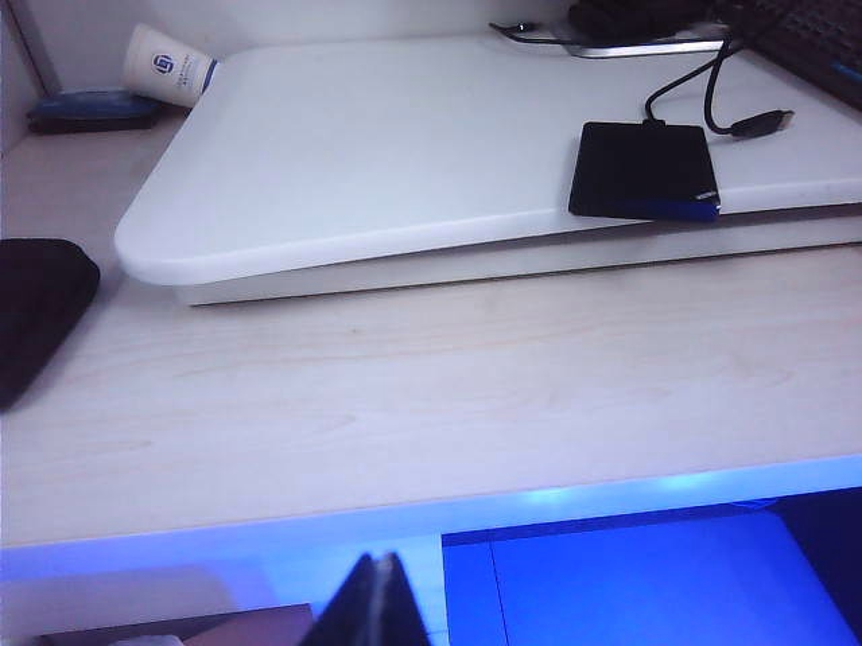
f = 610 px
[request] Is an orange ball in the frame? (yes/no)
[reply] no
